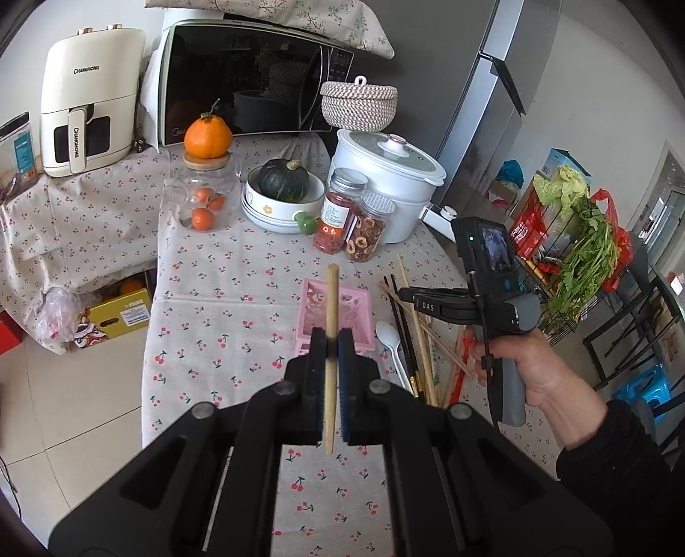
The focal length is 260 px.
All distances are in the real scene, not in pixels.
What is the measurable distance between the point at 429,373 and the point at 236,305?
290 mm

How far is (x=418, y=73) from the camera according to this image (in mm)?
565

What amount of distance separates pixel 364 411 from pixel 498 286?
0.19 meters

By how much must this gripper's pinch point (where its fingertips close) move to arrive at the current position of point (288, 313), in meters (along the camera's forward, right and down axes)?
(0.233, -0.059, 0.027)

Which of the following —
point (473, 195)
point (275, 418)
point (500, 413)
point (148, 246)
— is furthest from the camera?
point (473, 195)

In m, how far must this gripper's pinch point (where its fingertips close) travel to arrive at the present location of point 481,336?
0.17

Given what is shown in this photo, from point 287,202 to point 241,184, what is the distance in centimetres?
10.0

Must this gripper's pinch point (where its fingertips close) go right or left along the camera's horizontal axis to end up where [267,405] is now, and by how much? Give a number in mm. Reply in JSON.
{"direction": "left", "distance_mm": 19}

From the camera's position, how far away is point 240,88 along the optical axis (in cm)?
41.3

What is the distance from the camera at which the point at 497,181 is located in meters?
2.09

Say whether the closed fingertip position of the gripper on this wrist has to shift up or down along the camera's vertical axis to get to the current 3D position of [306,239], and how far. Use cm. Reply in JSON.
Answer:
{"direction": "up", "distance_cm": 9.0}

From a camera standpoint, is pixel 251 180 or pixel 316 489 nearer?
pixel 316 489

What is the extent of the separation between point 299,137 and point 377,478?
0.76m

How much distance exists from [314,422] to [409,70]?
32.92 inches

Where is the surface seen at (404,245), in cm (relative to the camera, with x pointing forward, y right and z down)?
(56.5, 16.2, -5.4)

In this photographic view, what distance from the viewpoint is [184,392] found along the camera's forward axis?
242mm

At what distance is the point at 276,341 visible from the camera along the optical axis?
0.33m

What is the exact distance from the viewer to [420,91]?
59.0 centimetres

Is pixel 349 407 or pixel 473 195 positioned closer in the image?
pixel 349 407

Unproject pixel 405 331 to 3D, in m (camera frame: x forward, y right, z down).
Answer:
(0.393, 0.117, 0.096)

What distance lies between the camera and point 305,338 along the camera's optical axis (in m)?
0.23

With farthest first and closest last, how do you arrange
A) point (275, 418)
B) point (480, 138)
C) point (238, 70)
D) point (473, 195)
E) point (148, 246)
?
point (473, 195) > point (480, 138) > point (148, 246) > point (238, 70) > point (275, 418)

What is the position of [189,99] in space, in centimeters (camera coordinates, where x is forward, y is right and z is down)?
(35.5, -25.8, -31.0)

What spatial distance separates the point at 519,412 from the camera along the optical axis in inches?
7.15

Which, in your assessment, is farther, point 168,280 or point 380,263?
point 380,263

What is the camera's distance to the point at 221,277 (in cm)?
37.0

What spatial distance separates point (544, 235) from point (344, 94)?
52.4 centimetres
